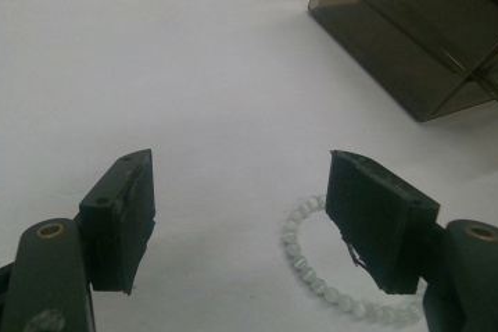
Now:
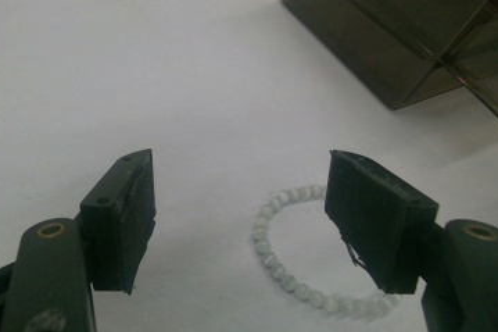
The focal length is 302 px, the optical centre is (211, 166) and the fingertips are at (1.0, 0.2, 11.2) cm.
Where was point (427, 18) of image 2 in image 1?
[460, 33]
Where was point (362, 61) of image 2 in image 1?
[390, 73]
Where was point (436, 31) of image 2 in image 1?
[468, 45]
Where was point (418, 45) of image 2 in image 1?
[449, 58]
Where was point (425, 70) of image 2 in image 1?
[455, 83]
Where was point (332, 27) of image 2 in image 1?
[359, 38]
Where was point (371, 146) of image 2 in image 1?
[396, 157]
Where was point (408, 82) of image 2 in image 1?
[437, 95]
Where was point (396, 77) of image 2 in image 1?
[424, 89]
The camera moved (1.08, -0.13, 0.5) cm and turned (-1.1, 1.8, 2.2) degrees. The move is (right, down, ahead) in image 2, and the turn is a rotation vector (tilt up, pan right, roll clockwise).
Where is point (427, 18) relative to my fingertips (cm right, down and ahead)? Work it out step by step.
In image 1: (460, 33)
Lens distortion: small
Corrected for the turn = (460, 33) rotated by (1.1, -1.8, -2.2) degrees = (441, 20)
Disparity in x = 441 − 427 = 14 px
Pixels from centre = 441 − 211 = 230 px
Depth = (focal length × move right − pixels from centre × move ahead) / disparity = (302 × 1.08 − 230 × 0.5) / 14 = (326.16 − 115) / 14 = 211.16 / 14 = 15.1 cm
Right of the camera ≈ 11.0 cm
Down from the camera ≈ -7.5 cm
From the fingertips = (right, down, depth) − fingertips = (11.0, -7.5, 15.1) − (1.0, 0.2, 11.2) = (10.0, -7.7, 3.9) cm
Between the fingers? no
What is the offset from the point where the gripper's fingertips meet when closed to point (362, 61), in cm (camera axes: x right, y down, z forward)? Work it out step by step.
In image 1: (390, 73)
Lens distortion: small
Corrected for the turn = (390, 73) rotated by (1.1, -1.8, -2.2) degrees = (375, 62)
Disparity in x = 375 − 362 = 13 px
Pixels from centre = 375 − 211 = 164 px
Depth = (focal length × move right − pixels from centre × move ahead) / disparity = (302 × 1.08 − 164 × 0.5) / 13 = (326.16 − 82) / 13 = 244.16 / 13 = 18.8 cm
Right of the camera = (x − centre x) × depth / focal length = (362 − 211) × 18.8 / 302 = 9.4 cm
Down from the camera = (y − centre y) × depth / focal length = (61 − 166) × 18.8 / 302 = -6.5 cm
From the fingertips = (right, down, depth) − fingertips = (9.4, -6.5, 18.8) − (1.0, 0.2, 11.2) = (8.4, -6.7, 7.6) cm
Between the fingers? no
